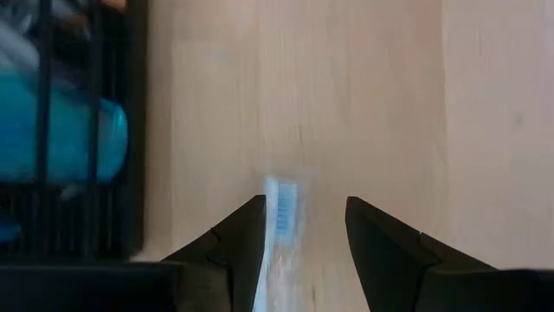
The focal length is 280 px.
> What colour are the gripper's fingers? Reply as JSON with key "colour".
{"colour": "black"}
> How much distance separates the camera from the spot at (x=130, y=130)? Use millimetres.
138
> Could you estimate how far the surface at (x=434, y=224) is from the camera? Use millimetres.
136
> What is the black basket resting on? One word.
Table
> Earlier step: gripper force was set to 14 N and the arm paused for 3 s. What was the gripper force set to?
The gripper force was set to 14 N.
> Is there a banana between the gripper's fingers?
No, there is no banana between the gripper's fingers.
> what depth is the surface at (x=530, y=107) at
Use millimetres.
134
